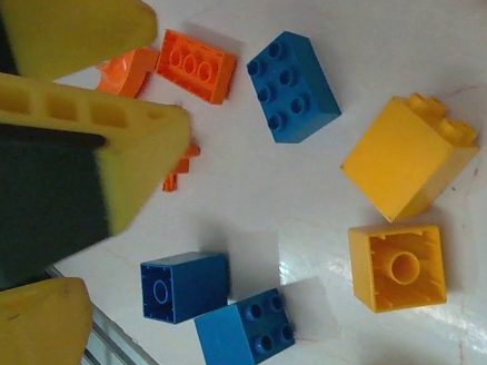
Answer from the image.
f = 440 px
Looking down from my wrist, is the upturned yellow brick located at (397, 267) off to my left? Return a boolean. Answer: false
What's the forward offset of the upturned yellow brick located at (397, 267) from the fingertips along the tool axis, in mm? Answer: 70mm
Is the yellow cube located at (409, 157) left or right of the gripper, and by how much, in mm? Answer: right 39mm
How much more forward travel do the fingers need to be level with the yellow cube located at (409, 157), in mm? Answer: 75mm
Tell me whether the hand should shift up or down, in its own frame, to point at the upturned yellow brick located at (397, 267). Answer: down
